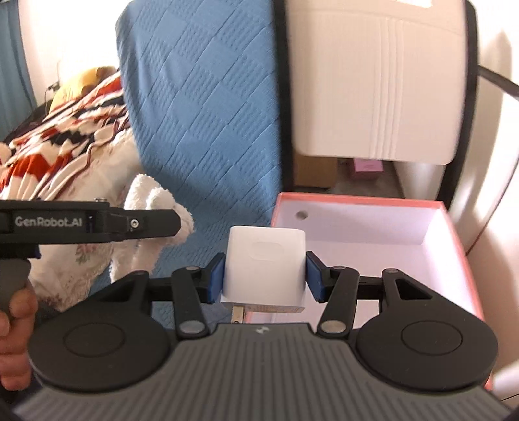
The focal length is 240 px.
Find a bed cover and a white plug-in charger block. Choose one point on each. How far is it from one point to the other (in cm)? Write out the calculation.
Bed cover: pixel (199, 62), depth ≈ 36.5 cm
White plug-in charger block: pixel (263, 278), depth ≈ 11.3 cm
Gap in the image plane ≈ 30.7 cm
Depth gap = 36.5 - 11.3 = 25.2 cm
Distance = sqrt(gap in the image plane^2 + depth gap^2) = sqrt(30.7^2 + 25.2^2) = 39.7 cm
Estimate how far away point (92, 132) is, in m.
0.63
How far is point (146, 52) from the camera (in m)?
0.38
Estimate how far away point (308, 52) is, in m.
0.30
